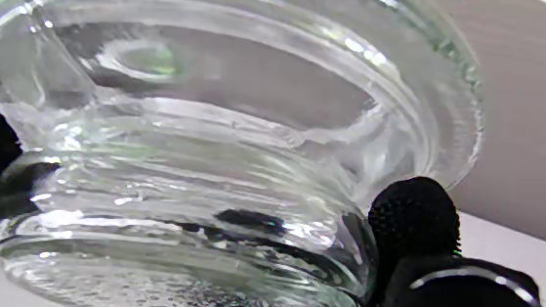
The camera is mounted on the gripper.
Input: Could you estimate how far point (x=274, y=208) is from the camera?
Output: 0.08 meters
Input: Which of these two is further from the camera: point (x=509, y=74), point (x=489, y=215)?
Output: point (x=489, y=215)
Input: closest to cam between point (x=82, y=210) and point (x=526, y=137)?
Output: point (x=82, y=210)
